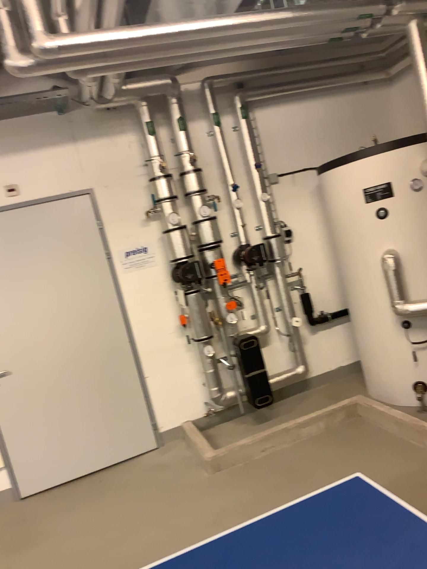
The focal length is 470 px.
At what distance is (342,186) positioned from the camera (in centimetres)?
362

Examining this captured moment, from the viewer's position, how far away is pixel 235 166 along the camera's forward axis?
13.8 ft

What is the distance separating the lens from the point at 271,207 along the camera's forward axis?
14.2 feet

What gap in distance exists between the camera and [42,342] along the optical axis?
3748 mm

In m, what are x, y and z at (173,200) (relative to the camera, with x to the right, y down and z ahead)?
(-0.32, -0.65, 3.95)

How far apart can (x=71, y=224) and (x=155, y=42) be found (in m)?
1.76

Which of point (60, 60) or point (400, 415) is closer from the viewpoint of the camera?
point (60, 60)

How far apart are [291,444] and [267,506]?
2.31ft

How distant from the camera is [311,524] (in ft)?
4.40

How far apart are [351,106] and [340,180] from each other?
1.28 meters

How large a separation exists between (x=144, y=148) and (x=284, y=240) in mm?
1483

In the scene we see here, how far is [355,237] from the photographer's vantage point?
3652 millimetres

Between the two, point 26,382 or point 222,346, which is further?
point 222,346

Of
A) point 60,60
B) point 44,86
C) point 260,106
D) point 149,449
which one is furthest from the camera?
point 260,106

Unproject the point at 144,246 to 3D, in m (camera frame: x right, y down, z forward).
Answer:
(-0.57, -0.27, 4.00)

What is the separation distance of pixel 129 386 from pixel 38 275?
3.83 ft

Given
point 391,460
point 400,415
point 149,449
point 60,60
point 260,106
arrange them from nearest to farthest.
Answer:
point 60,60
point 391,460
point 400,415
point 149,449
point 260,106

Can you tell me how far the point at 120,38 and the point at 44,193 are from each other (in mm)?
1678

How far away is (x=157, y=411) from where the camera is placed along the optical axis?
4.03 meters

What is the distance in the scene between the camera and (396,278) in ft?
11.3

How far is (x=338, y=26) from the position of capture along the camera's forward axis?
115 inches

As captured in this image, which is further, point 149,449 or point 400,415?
point 149,449

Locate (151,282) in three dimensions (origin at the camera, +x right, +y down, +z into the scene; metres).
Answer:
(-0.52, 0.03, 4.02)
